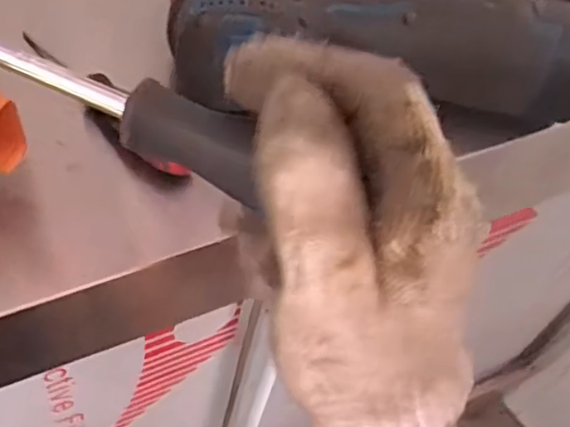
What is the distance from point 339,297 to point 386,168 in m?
0.04

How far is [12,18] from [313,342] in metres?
0.36

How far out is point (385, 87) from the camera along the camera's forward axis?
200 millimetres

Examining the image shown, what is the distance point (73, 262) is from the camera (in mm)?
272

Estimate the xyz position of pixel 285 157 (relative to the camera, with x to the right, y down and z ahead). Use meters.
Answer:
(-0.001, -0.015, 0.184)

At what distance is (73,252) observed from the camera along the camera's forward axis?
0.28 meters

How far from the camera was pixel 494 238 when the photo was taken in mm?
527

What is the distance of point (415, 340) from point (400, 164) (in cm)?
5.3

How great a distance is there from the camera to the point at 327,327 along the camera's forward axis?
0.613 ft

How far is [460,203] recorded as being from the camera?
200mm

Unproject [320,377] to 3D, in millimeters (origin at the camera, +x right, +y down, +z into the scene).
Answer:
(11, 53, 197)

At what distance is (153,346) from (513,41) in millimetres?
271

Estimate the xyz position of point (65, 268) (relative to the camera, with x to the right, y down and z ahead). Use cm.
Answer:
(-9.9, 2.5, 27.0)

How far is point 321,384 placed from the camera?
198mm

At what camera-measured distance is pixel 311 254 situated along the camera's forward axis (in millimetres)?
186

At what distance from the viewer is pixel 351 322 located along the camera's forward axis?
7.27 inches

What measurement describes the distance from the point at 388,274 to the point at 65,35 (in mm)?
355

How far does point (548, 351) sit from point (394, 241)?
0.81 m
